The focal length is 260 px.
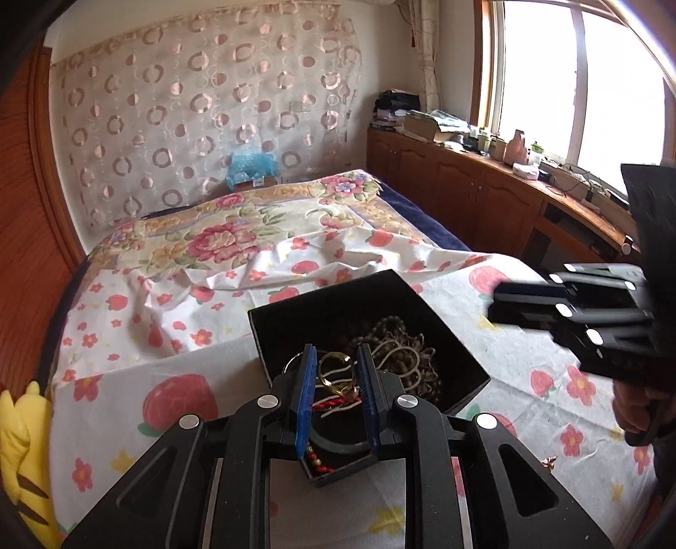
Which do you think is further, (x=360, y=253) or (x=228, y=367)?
(x=360, y=253)

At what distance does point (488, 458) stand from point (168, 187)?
6.709 ft

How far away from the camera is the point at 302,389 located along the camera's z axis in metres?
0.085

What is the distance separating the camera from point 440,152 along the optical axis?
135.2cm

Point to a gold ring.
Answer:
[336,374]

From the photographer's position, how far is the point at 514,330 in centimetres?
24.2

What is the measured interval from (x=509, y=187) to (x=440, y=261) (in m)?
0.893

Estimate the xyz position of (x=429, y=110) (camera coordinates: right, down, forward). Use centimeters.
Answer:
(70.0, -134.8, 154.8)

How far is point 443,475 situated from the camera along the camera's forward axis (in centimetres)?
4.6

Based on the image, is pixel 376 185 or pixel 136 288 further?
pixel 376 185

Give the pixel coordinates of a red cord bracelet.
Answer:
(334, 403)

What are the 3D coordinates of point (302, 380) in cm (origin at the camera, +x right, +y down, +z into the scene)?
(-1.3, 3.4, 9.0)

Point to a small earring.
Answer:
[549, 461]

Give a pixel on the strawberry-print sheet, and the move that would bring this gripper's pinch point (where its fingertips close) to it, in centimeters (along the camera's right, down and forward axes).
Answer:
(178, 401), offset (-13.7, 6.3, 4.6)

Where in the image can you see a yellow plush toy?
(23, 444)

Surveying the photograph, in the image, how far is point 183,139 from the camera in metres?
1.331

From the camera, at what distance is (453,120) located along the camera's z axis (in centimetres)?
132.2

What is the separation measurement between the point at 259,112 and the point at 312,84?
435mm

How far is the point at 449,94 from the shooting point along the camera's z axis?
1.437 m

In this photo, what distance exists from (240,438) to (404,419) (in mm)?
50

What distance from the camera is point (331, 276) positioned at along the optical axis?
2.234ft

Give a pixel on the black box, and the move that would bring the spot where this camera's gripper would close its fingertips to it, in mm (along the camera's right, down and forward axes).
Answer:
(453, 341), offset (83, 4, 39)

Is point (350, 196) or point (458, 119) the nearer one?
point (350, 196)
